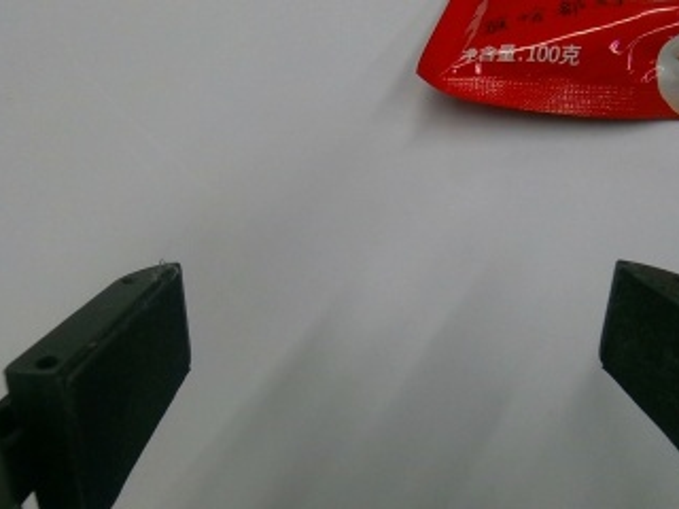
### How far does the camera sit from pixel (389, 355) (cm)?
Approximately 13.0 cm

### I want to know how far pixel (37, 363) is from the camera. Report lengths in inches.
Approximately 2.4 in

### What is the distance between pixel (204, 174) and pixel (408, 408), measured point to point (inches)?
Approximately 4.3 in

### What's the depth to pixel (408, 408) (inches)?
Approximately 4.8 in

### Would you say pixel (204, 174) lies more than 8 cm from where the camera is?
Yes

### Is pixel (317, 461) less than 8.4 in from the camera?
Yes

